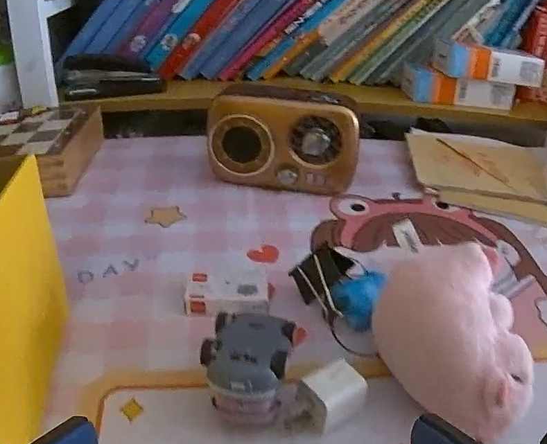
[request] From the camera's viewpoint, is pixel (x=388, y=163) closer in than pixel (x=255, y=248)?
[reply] No
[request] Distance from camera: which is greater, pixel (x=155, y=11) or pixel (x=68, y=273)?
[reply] Pixel (x=155, y=11)
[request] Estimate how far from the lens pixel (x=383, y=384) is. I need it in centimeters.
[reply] 29.1 centimeters
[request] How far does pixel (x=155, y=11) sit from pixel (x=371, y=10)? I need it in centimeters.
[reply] 27.2 centimeters
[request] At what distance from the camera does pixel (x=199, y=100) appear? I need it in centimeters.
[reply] 60.9 centimeters
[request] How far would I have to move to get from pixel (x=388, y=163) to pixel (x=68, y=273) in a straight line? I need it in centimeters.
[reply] 35.0 centimeters
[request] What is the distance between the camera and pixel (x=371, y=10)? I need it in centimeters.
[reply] 62.8 centimeters
